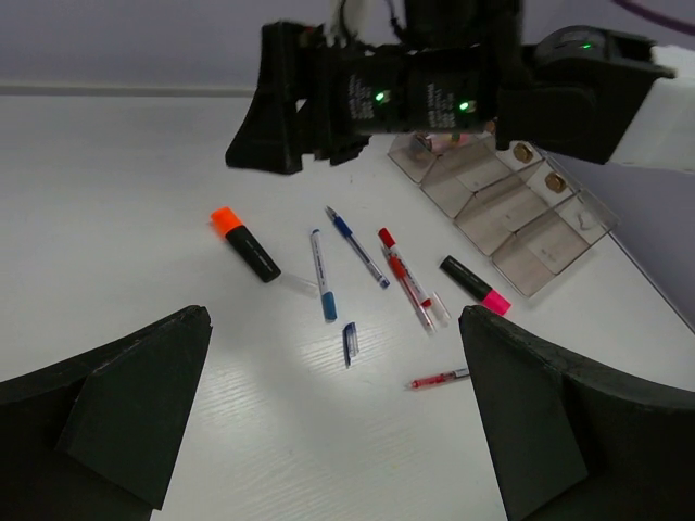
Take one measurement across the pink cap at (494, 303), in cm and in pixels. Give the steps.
Physical span ≈ 3.4 cm
Endpoints: (486, 296), (506, 312)
Apparent span = √((506 - 486)² + (312 - 296)²) = 26 px
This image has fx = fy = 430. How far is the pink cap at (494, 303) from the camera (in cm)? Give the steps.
Depth = focal length × physical span / apparent span = 430 × 3.4 / 26 = 56.2 cm
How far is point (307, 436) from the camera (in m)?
0.39
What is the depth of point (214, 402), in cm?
37.9
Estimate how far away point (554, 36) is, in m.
0.26
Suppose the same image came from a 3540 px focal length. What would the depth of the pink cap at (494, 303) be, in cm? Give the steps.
Depth = focal length × physical span / apparent span = 3540 × 3.4 / 26 = 462.9 cm
